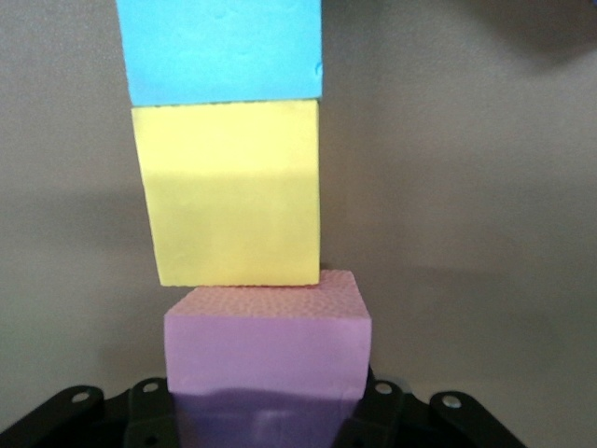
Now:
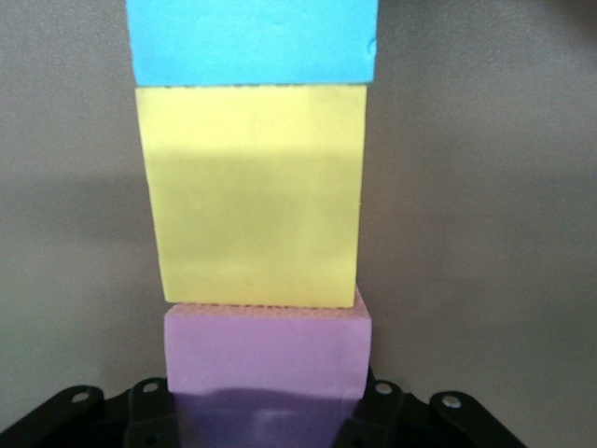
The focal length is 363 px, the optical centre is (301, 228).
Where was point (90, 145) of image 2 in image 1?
[88, 146]
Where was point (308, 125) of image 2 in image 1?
[269, 124]
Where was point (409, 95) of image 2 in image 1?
[366, 100]
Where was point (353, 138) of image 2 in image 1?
[305, 134]
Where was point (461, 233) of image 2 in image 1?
[416, 220]
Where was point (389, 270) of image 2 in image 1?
[355, 254]
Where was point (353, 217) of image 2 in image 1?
[308, 199]
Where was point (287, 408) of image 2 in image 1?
moved
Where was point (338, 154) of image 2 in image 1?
[294, 147]
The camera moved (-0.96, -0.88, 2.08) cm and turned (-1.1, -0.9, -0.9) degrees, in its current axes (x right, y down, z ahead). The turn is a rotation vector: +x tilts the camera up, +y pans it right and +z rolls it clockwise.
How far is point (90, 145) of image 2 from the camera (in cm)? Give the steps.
In image 1: (88, 146)
Lens distortion: small
Without the rotation = (88, 146) rotated by (1.1, 0.9, 0.9) degrees = (96, 136)
Shift in y = 136 - 145 = -9 px, too small to triangulate
Depth by eye ≈ 15.9 cm
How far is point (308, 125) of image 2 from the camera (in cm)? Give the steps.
In image 1: (269, 124)
Lens distortion: small
Without the rotation = (269, 124) rotated by (1.1, 0.9, 0.9) degrees = (276, 116)
Shift in x = 276 - 308 = -32 px
Pixels from centre = 276 - 301 = -25 px
Depth = (focal length * move right - pixels from centre * move ahead) / shift = (363 * (-0.96) - (-25) * 2.08) / (-32) = (-348.48 - (-52)) / (-32) = -296.48 / (-32) = 9.3 cm
